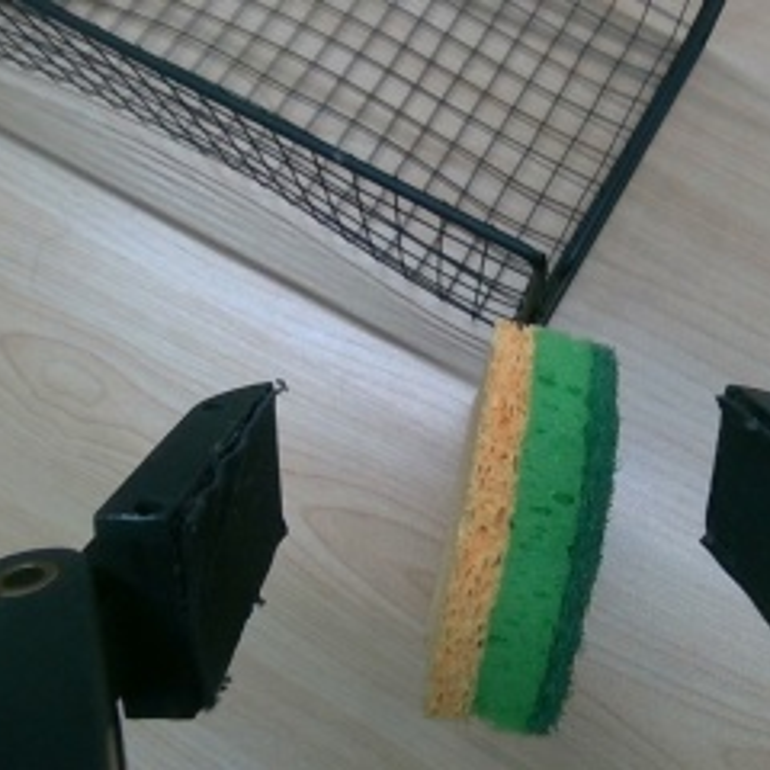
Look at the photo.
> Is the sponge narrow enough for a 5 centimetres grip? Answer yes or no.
yes
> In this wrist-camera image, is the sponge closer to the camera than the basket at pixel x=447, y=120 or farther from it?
closer
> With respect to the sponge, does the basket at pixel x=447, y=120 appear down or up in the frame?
up
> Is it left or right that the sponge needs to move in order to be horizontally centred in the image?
left
